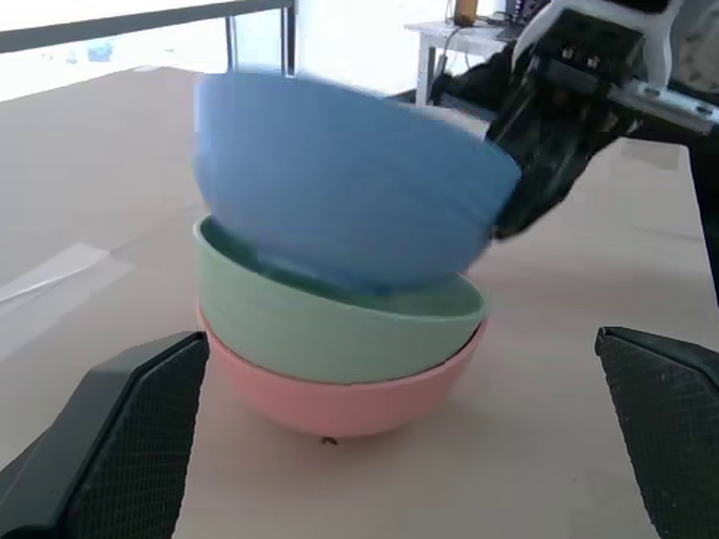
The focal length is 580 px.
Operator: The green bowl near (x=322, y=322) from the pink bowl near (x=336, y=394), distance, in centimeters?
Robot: 3.2
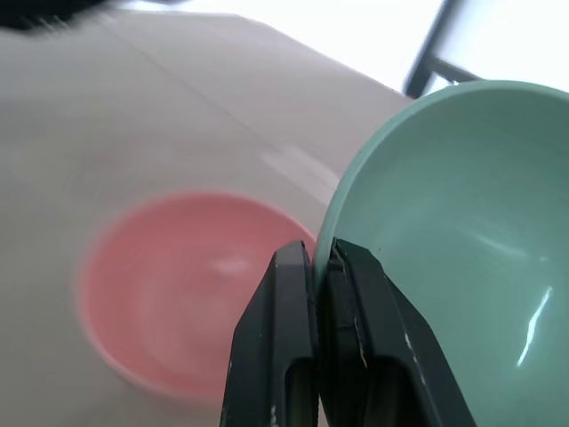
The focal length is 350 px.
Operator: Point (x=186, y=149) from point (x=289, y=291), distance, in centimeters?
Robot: 30.4
